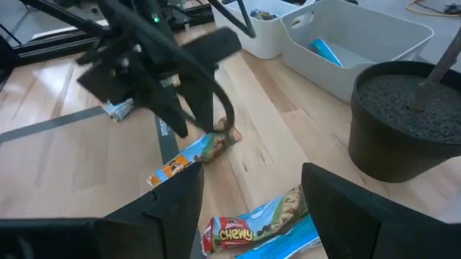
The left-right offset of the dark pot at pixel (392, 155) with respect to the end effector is 15 cm right.
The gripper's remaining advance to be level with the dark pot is 11 cm.
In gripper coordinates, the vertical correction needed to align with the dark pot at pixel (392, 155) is 5 cm down.
